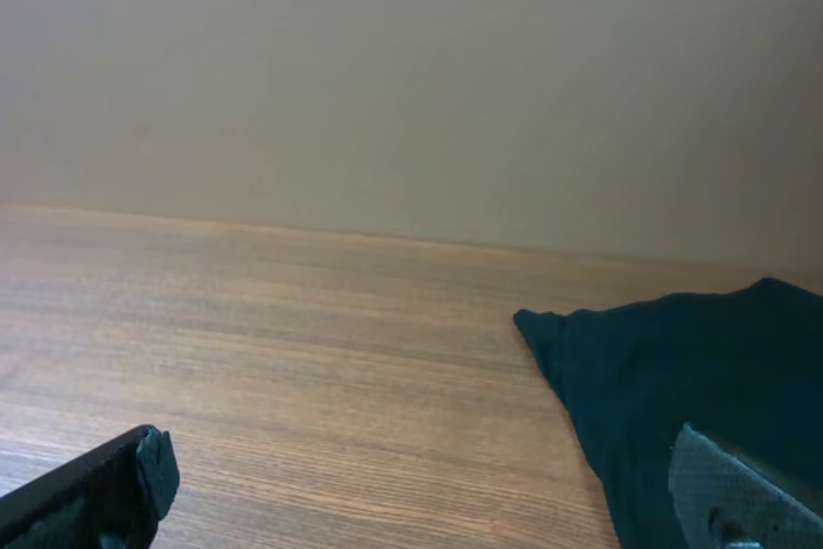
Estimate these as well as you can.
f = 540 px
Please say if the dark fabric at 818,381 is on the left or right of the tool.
right
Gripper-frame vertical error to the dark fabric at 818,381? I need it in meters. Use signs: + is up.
-0.177
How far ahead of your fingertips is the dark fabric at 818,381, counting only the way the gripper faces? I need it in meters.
0.251
